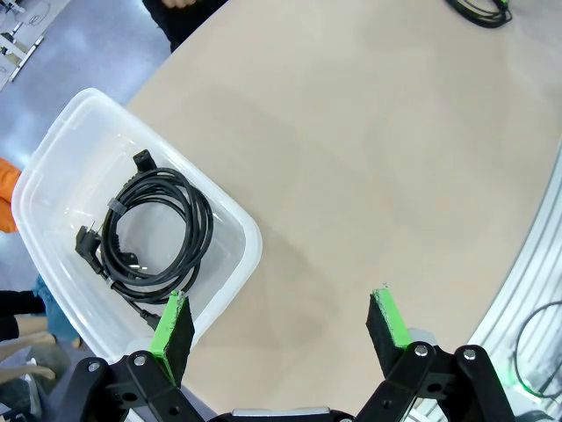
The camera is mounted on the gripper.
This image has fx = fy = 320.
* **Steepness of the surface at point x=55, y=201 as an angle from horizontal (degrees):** 77
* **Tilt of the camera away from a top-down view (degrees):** 15
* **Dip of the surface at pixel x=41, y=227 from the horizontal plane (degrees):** 88
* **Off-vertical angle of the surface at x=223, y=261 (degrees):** 89
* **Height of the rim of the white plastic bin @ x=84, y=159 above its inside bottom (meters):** 0.105
